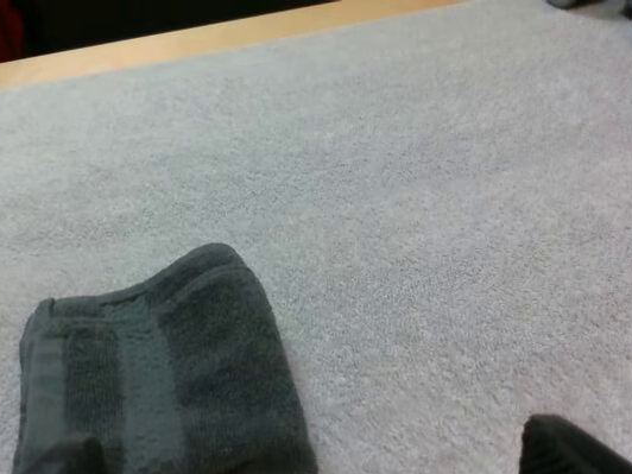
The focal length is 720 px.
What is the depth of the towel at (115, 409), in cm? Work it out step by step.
Real size ≈ 13.5 cm
Edge pixels: (19, 439), (285, 358)
Apparent size = √((285 − 19)² + (439 − 358)²) = 278 px
Depth = focal length × real size / apparent size = 720 × 13.5 / 278 = 35.0 cm
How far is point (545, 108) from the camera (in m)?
0.54
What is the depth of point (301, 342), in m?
0.41
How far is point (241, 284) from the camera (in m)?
0.40
